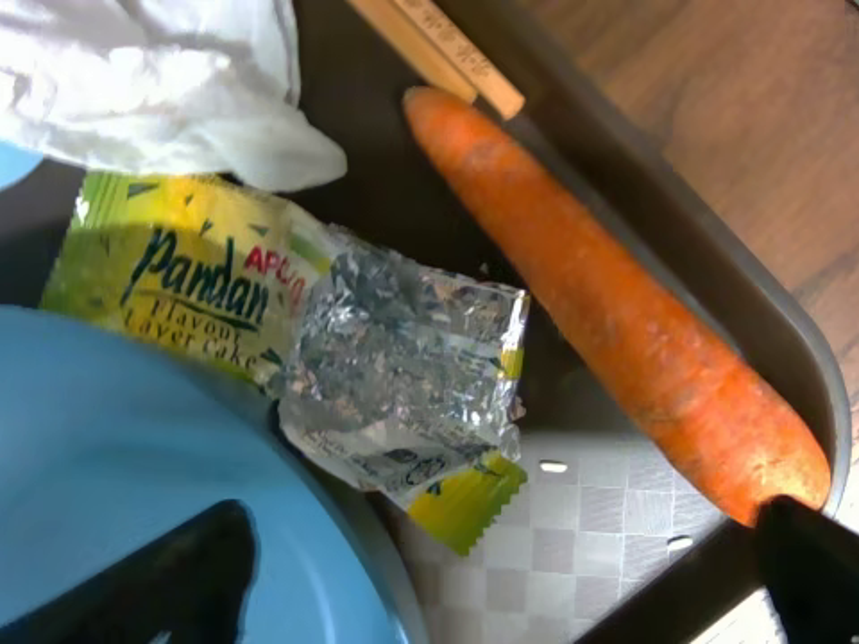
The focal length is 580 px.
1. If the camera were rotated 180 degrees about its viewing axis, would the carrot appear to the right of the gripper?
no
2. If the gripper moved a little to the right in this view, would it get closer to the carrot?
yes
